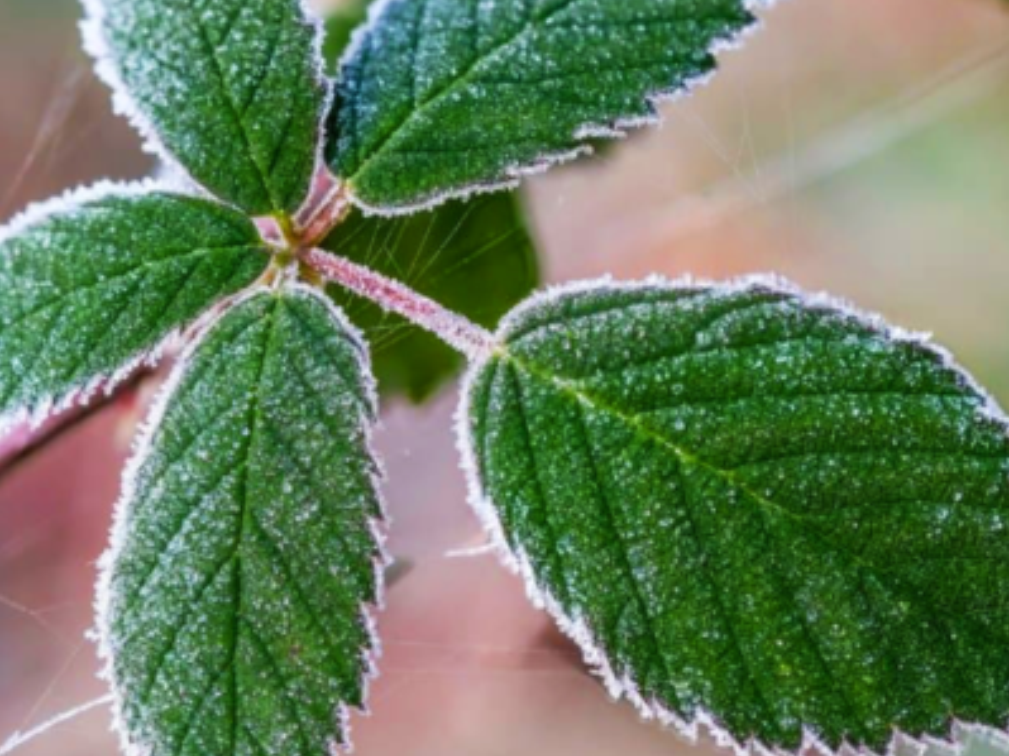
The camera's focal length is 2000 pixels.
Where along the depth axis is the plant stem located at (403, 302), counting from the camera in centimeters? 15.0 centimeters
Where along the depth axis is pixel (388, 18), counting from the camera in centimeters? 15.6 centimeters
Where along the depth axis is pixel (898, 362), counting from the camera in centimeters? 14.2 centimeters
